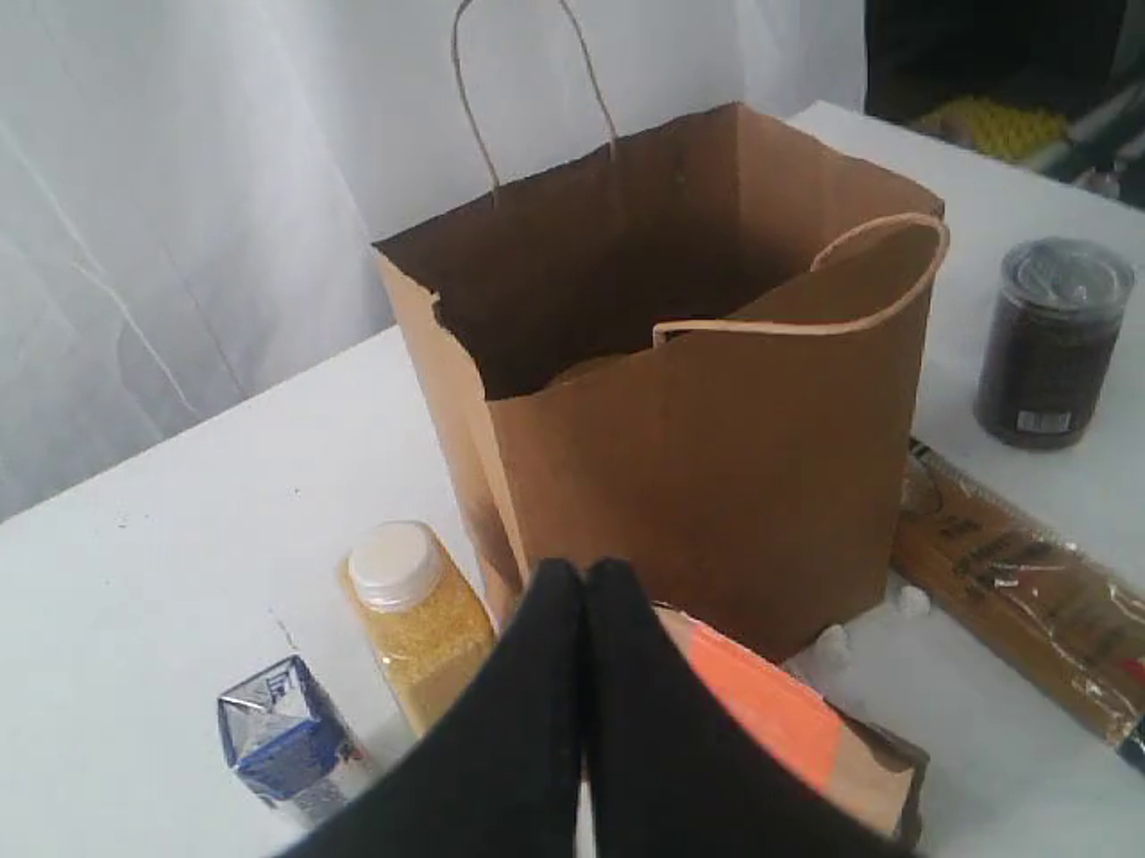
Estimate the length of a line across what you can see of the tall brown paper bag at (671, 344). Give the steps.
Physical size ≈ 25.1 cm
Endpoints: (389, 292), (915, 389)
Size in pixels = √((915 - 389)² + (389 - 292)²) = 535 px
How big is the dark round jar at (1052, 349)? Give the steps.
Physical size ≈ 13.9 cm
Endpoints: (1033, 447), (1074, 240)
Size in pixels = √((1074 - 1033)² + (447 - 240)²) = 211 px
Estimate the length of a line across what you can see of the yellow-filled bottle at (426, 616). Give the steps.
Physical size ≈ 5.2 cm
Endpoints: (372, 646), (473, 592)
Size in pixels = √((473 - 372)² + (646 - 592)²) = 115 px
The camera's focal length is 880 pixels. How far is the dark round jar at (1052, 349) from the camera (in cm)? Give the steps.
Distance = focal length × physical size / size in pixels = 880 × 13.9 / 211 = 58.0 cm
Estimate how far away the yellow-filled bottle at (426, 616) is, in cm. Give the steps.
Distance = focal length × physical size / size in pixels = 880 × 5.2 / 115 = 39.8 cm
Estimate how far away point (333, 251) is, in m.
0.861
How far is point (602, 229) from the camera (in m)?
0.474
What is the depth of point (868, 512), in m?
0.462
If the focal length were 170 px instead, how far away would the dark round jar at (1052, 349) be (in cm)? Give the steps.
Distance = focal length × physical size / size in pixels = 170 × 13.9 / 211 = 11.2 cm
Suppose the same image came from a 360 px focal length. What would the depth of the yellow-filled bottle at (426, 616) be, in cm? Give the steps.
Distance = focal length × physical size / size in pixels = 360 × 5.2 / 115 = 16.3 cm
